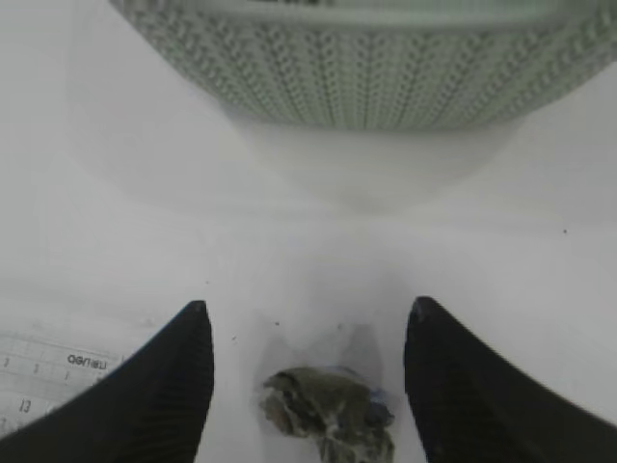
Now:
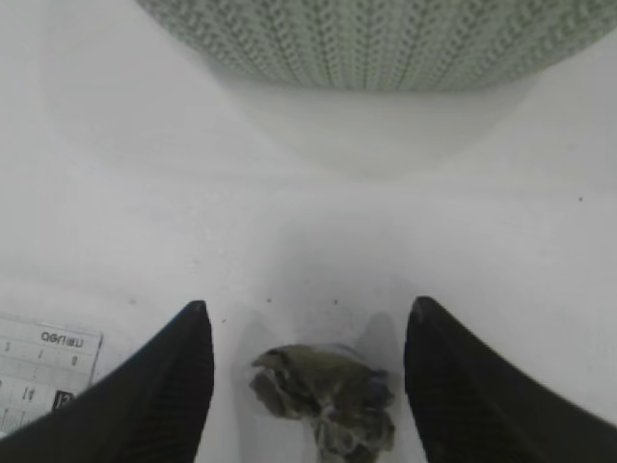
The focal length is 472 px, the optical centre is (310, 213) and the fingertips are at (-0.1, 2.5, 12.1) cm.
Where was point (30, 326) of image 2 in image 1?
[57, 349]
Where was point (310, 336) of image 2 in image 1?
[316, 358]
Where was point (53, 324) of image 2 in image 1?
[78, 347]
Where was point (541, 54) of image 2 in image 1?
[539, 88]
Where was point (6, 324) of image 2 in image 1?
[35, 346]
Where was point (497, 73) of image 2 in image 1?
[496, 108]
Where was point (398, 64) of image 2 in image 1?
[399, 97]
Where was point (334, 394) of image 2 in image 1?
[338, 414]
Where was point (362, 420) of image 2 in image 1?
[363, 437]
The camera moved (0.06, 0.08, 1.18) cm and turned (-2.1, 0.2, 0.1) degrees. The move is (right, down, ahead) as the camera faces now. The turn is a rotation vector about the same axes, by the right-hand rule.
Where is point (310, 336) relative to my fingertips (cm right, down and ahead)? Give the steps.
Match in image 1: (316, 358)
Lens distortion: small
Corrected for the turn = (316, 358) rotated by (2.1, -0.2, -0.1) degrees = (315, 339)
Disparity in x = 315 - 310 = 5 px, too small to triangulate
Depth ~ 13.7 cm
Right of the camera = (x - centre x) * depth / focal length = (310 - 310) * 13.7 / 472 = 0.0 cm
Down from the camera = (y - centre y) * depth / focal length = (336 - 213) * 13.7 / 472 = 3.6 cm
Offset = (right, down, depth) - fingertips = (0.0, 3.6, 13.7) - (-0.1, 2.5, 12.1) = (0.1, 1.1, 1.6) cm
Between the fingers? maybe
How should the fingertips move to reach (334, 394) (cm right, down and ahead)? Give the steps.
Match in image 1: (338, 414)
Lens distortion: too large to triangulate
Depth ~ 10.5 cm
Right of the camera = (x - centre x) * depth / focal length = (334 - 310) * 10.5 / 472 = 0.5 cm
Down from the camera = (y - centre y) * depth / focal length = (394 - 213) * 10.5 / 472 = 4.0 cm
Offset = (right, down, depth) - fingertips = (0.5, 4.0, 10.5) - (-0.1, 2.5, 12.1) = (0.6, 1.5, -1.6) cm
Between the fingers? yes
